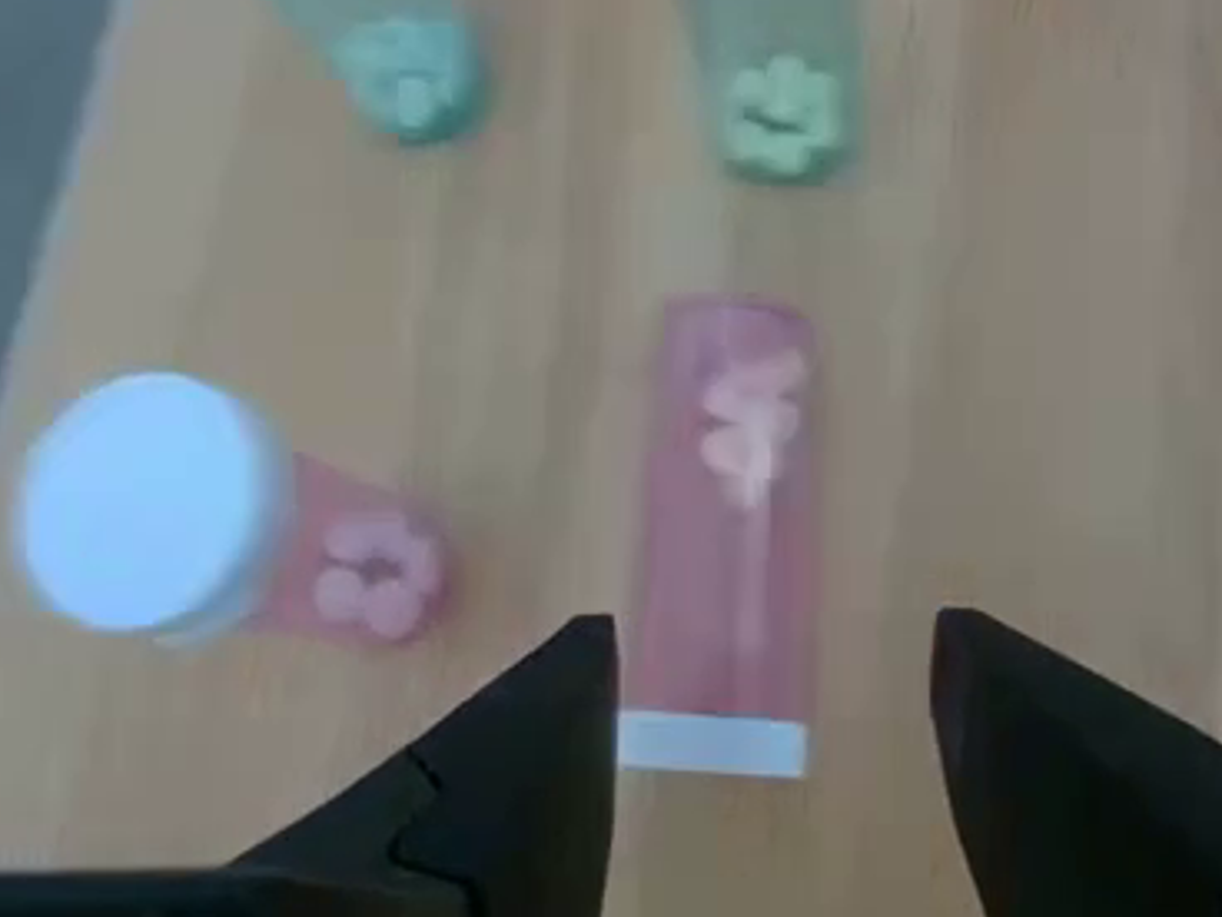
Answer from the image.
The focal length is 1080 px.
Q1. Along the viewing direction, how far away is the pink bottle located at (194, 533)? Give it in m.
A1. roughly 0.103 m

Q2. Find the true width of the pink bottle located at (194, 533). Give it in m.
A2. roughly 0.022 m

